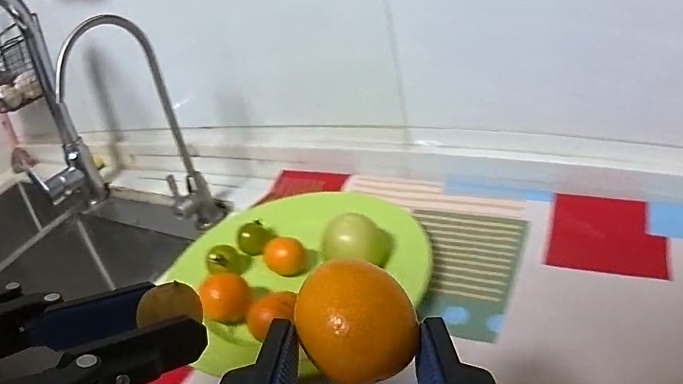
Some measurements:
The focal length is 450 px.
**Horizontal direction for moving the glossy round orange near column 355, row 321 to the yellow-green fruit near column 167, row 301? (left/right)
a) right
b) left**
b) left

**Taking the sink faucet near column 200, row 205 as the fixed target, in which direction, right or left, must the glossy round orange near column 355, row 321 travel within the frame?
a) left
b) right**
a) left

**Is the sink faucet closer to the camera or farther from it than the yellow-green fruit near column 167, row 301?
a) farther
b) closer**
a) farther

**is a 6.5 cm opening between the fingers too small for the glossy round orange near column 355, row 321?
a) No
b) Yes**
a) No

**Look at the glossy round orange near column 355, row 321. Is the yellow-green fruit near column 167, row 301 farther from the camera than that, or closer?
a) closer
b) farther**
b) farther

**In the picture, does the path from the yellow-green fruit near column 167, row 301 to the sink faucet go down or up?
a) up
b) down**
a) up

